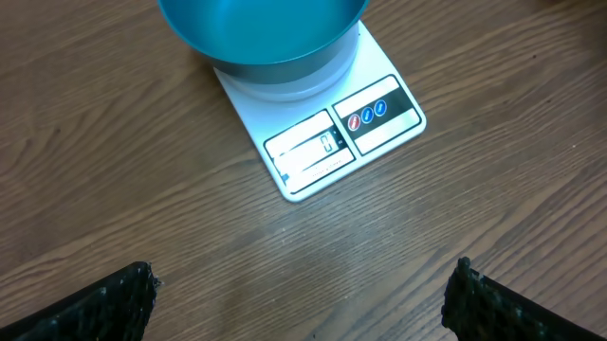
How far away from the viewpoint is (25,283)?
0.916ft

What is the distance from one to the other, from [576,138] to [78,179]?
19.11 inches

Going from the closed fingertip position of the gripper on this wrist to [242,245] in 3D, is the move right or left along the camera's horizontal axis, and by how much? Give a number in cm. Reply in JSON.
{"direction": "left", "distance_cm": 5.5}

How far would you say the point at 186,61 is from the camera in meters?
0.329

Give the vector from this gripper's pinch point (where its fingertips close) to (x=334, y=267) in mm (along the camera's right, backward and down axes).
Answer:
(27, -177, 52)

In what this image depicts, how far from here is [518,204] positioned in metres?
0.280

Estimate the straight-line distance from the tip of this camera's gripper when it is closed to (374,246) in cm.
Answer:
19.4

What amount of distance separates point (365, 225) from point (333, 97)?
12.2 centimetres

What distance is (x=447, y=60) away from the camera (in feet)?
1.041

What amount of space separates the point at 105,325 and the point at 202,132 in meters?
0.252

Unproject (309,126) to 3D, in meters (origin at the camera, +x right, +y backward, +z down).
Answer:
(0.005, -0.282, -0.041)

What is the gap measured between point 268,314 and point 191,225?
0.349ft

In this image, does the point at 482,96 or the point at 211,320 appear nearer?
the point at 211,320

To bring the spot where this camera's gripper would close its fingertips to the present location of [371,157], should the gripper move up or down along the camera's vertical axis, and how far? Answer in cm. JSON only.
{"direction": "up", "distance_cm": 4.6}

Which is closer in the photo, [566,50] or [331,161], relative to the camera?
[331,161]

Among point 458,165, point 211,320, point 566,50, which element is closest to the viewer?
point 211,320

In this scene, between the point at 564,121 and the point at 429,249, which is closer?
the point at 429,249

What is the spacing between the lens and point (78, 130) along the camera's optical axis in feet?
1.031

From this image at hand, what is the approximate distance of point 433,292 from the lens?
265 millimetres

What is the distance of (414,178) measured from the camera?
289mm

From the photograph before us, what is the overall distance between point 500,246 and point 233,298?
240 mm

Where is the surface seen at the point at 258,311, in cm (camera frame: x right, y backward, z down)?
(-4.0, -26.6, 12.2)

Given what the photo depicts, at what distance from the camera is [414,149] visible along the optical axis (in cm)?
29.6

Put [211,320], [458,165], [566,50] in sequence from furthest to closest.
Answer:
1. [566,50]
2. [458,165]
3. [211,320]

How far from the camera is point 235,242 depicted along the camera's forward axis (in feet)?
0.922

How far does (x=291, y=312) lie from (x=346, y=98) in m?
0.198

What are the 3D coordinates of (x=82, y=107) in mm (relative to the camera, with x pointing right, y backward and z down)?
(-232, -320, -67)
